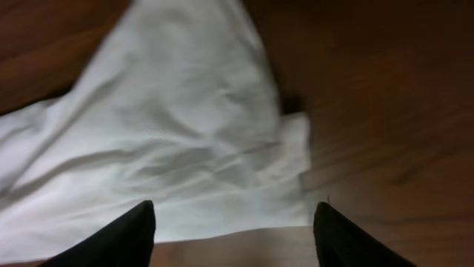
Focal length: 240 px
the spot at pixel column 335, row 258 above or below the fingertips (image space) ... Below.
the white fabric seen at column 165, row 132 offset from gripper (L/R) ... Left: 57 millimetres.
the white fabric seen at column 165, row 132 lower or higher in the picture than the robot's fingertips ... Higher.
